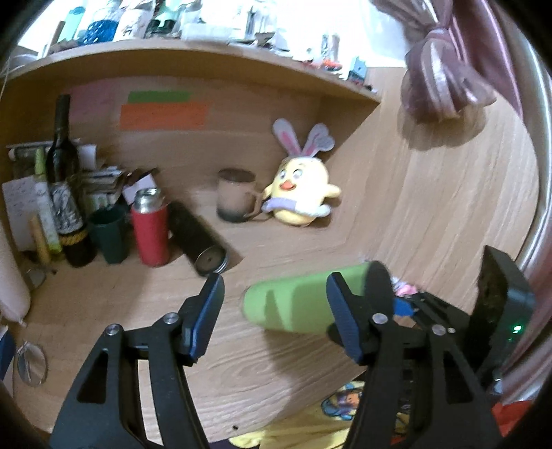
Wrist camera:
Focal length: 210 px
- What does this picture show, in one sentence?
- It shows a black robotic gripper by a pale green object on a wood-look surface, with a bottle, containers, a mug and a plush toy with bunny ears behind it.
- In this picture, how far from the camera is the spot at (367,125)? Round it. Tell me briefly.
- 17 in or so.
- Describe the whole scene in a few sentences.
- A black gripper reaches over a light wood-look surface, with a pale green rounded object near its fingers. Further back are a dark bottle, a red container, a brown mug and a yellow plush toy with purple bunny ears. A curved wooden shelf above is crowded with assorted items, and a shiny purple cloth hangs at the upper right.
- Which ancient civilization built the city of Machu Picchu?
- The Inca built Machu Picchu in the 15th century.
